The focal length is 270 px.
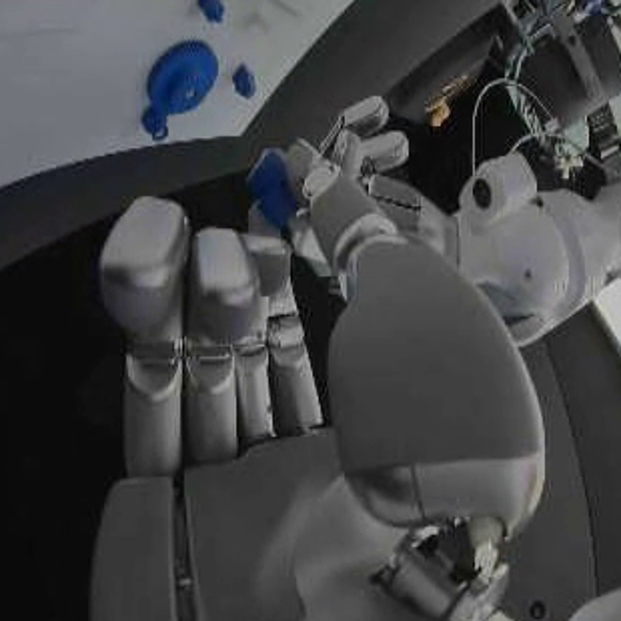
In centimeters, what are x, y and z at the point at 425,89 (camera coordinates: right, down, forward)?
(60.8, -92.5, 114.2)

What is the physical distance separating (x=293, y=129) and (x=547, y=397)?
1.906 m

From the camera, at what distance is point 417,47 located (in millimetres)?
401

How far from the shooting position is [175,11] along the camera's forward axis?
11.7 centimetres

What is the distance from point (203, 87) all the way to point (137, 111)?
59 mm

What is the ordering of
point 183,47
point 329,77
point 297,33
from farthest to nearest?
point 329,77 → point 297,33 → point 183,47

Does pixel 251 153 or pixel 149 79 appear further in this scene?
pixel 251 153

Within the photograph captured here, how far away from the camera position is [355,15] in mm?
235

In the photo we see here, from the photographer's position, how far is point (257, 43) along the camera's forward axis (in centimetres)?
19.4

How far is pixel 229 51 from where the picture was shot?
18.2 centimetres

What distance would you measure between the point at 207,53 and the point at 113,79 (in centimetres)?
7.2

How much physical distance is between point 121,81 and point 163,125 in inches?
2.09

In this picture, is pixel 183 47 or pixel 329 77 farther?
pixel 329 77

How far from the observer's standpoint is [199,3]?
0.396ft

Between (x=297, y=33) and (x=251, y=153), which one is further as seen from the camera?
(x=251, y=153)

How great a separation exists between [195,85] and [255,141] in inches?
9.49

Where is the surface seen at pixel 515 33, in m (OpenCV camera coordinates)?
(0.807, -0.851, 0.629)

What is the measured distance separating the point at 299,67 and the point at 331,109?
215 millimetres

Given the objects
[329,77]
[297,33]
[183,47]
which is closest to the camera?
[183,47]

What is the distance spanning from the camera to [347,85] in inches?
16.04

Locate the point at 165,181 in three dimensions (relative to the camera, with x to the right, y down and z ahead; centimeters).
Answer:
(-19.5, -13.4, 31.2)

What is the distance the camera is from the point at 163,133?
0.191 meters

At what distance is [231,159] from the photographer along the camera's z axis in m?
0.396
